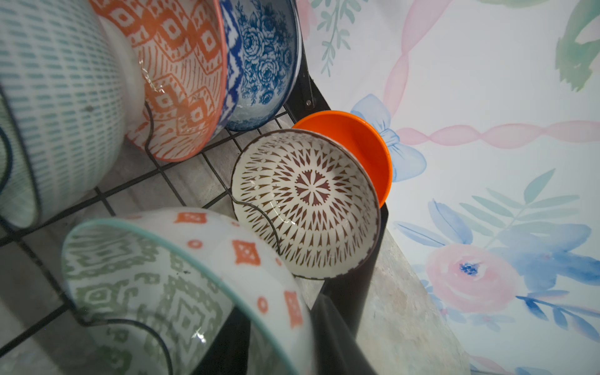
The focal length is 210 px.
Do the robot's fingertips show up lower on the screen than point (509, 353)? No.
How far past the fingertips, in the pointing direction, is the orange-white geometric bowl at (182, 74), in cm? About 12.4 cm, forward only.
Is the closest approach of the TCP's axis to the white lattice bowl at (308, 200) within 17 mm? no
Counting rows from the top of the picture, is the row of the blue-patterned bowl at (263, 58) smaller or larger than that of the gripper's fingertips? The row number is smaller for the blue-patterned bowl at (263, 58).
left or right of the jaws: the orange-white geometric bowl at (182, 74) Left, judging by the image.
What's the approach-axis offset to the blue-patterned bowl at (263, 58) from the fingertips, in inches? Close to 6.8 in.
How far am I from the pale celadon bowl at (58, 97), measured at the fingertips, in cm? The fingertips are 10.5 cm from the pale celadon bowl at (58, 97).
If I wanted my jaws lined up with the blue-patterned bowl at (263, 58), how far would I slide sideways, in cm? Should be 1.7 cm left.
